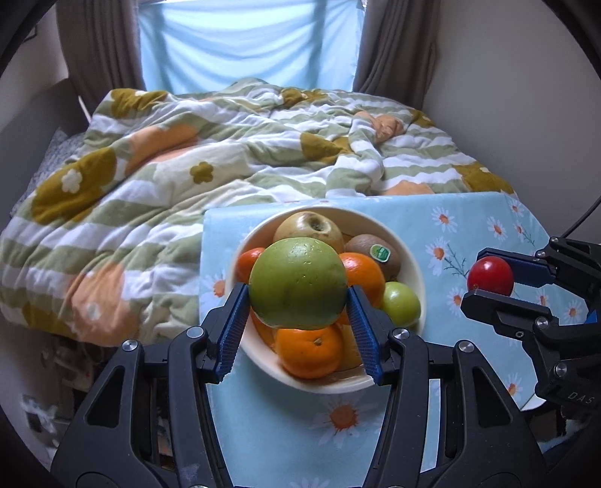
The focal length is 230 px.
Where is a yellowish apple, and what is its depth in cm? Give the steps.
Position in the image: (308, 227)
Edges: (280, 224), (343, 235)
Size in the image = sqrt((343 - 280)**2 + (235 - 224)**2) = 64 px
Real size ~ 6.0 cm
Distance = focal length * real size / size in the image = 230 * 6.0 / 64 = 21.6 cm
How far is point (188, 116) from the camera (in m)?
0.62
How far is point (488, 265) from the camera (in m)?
0.09
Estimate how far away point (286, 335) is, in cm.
16.6
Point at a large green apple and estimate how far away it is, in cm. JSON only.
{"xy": [298, 283], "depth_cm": 10.0}
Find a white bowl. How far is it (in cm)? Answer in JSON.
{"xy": [411, 258], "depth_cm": 23.1}
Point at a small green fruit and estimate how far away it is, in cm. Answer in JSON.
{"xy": [401, 303], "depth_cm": 17.7}
